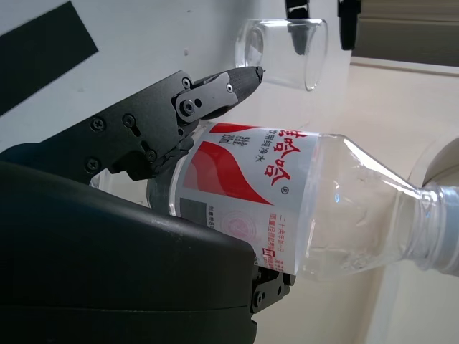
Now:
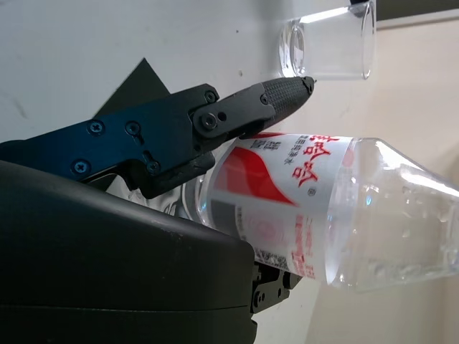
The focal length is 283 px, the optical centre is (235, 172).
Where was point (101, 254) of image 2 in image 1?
on the gripper
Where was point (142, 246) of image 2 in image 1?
on the gripper
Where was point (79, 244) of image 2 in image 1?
on the gripper
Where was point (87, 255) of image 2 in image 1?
on the gripper
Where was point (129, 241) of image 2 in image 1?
on the gripper
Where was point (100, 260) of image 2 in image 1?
on the gripper
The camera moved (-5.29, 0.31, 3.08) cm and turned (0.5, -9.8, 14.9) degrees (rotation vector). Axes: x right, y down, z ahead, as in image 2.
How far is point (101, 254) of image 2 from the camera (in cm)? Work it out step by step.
In image 1: it moves with the camera, so can't triangulate
Estimated depth: about 5.3 cm
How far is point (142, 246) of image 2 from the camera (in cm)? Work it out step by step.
In image 1: it moves with the camera, so can't triangulate
Estimated depth: about 5.8 cm
